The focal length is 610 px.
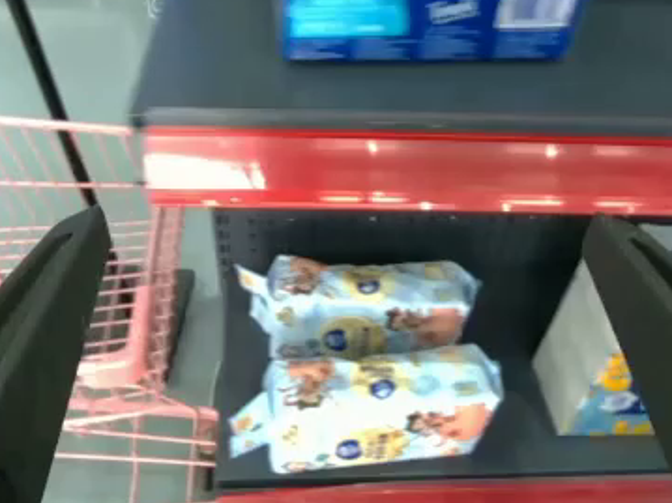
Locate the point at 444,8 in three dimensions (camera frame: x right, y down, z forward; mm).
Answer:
(56, -126, 325)

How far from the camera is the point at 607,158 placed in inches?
12.44

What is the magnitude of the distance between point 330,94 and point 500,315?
51.9 centimetres

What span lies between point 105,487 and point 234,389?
57.1 cm

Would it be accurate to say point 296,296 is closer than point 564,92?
No

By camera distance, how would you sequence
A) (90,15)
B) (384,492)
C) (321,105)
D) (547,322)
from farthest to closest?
1. (90,15)
2. (547,322)
3. (384,492)
4. (321,105)

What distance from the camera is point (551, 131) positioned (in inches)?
12.60

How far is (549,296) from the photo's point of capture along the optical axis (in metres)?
0.794

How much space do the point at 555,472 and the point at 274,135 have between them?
51.0 cm

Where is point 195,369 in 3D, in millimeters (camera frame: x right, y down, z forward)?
(-297, 249, 1284)

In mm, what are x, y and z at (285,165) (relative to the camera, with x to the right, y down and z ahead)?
(-25, -42, 303)

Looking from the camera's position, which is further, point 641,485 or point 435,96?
point 641,485

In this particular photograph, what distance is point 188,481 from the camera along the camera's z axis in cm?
108.3

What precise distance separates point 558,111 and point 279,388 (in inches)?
13.91

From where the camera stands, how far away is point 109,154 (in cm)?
167.0

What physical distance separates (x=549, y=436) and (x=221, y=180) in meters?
0.516

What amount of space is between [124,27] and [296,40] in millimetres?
2066

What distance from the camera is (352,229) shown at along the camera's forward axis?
0.782 metres

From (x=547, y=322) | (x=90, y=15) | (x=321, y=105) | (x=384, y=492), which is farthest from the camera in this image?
(x=90, y=15)

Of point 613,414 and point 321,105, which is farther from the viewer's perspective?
point 613,414

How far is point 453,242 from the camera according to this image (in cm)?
79.2

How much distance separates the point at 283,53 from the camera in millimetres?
333

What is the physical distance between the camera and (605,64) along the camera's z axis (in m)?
0.363
